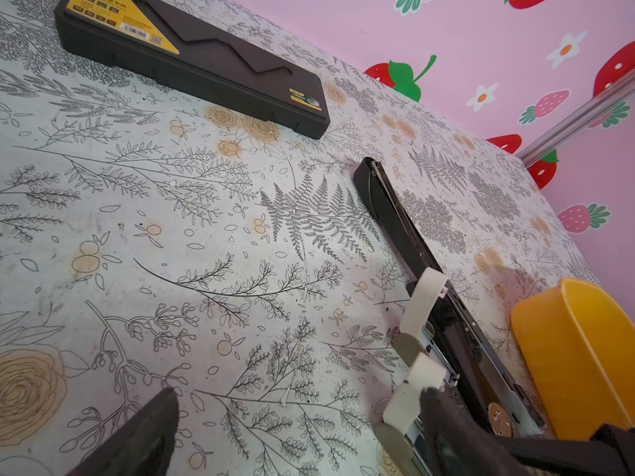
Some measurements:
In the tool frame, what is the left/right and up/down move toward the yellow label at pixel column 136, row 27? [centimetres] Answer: left: 13.9, up: 14.6
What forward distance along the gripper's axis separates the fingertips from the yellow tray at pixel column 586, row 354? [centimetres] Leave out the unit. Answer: 11.8
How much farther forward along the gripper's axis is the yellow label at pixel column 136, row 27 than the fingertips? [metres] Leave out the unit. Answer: 0.227
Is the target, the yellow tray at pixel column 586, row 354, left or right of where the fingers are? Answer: right
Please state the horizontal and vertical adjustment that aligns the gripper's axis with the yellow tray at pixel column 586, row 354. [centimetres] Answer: right: 27.2, down: 10.7
